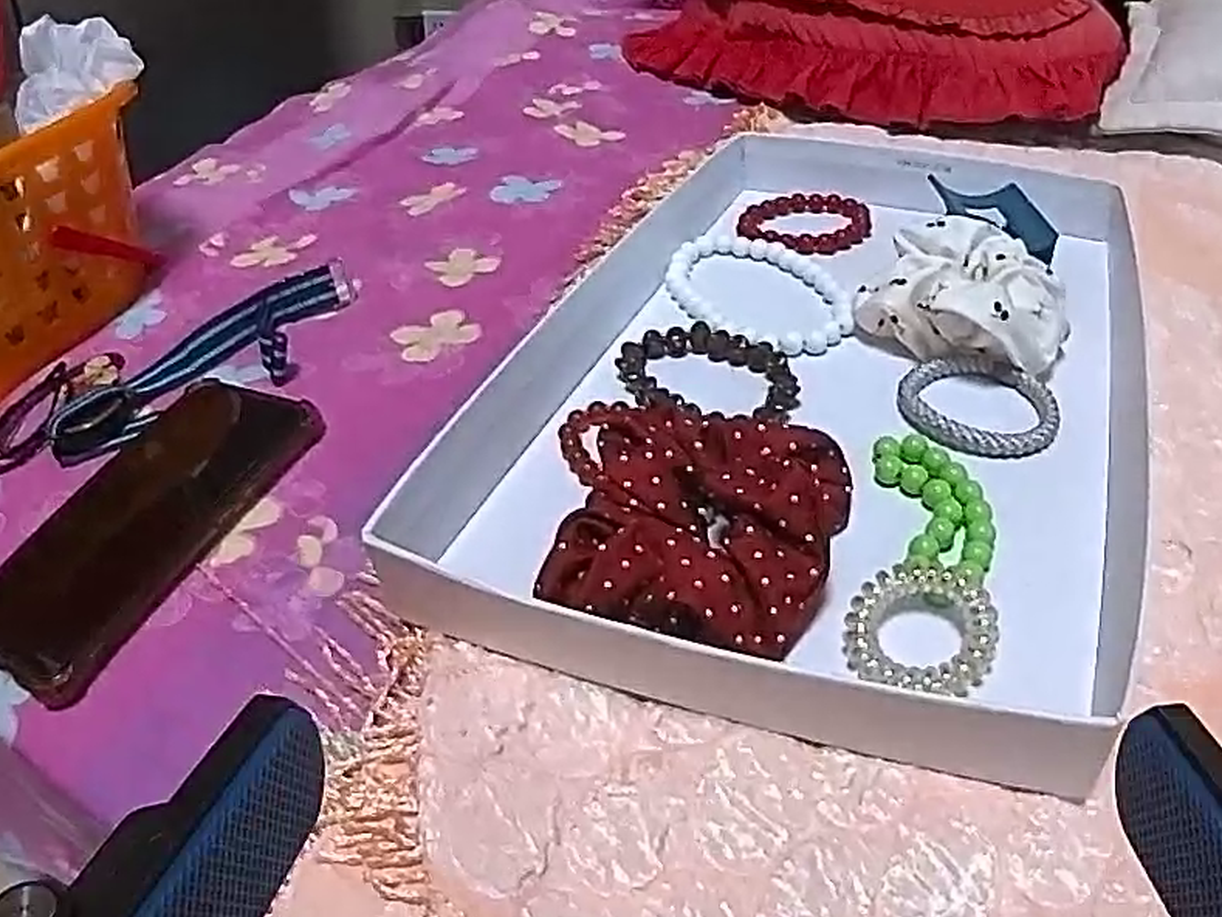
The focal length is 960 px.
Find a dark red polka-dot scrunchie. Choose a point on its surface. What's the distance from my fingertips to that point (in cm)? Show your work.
Where the fingertips would meet: at (714, 703), depth ~ 13.1 cm
Dark red polka-dot scrunchie: at (657, 528), depth ~ 25.6 cm
Ahead = object depth - fingertip depth = 25.6 - 13.1 = 12.5 cm
Right of the fingertips ~ -1.6 cm
Down from the fingertips ~ -1.5 cm
Straight-line distance = sqrt(ahead**2 + right**2 + down**2) = sqrt(12.5**2 + (-1.6)**2 + (-1.5)**2) = 12.7 cm
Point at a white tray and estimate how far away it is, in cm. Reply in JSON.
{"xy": [460, 536], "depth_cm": 29.8}
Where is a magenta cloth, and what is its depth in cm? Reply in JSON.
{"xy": [460, 172], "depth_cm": 55.8}
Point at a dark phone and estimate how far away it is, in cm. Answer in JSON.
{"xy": [132, 528], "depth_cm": 30.1}
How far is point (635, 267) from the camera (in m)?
0.399
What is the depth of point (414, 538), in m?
0.275
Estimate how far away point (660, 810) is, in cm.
22.0
